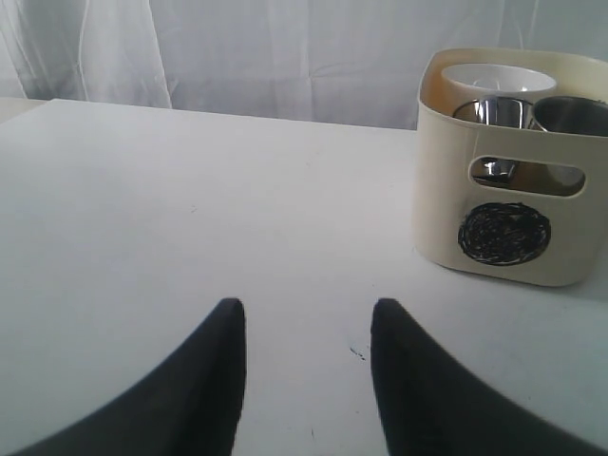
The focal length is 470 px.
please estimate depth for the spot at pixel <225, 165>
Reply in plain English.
Depth: 65.9 centimeters.
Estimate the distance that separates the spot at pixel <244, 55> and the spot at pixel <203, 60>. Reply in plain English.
My estimate is 8.0 centimeters.
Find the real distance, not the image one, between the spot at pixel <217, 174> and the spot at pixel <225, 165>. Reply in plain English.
Best guess: 2.7 centimeters.
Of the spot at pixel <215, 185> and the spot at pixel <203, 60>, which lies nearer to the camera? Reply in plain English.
the spot at pixel <215, 185>
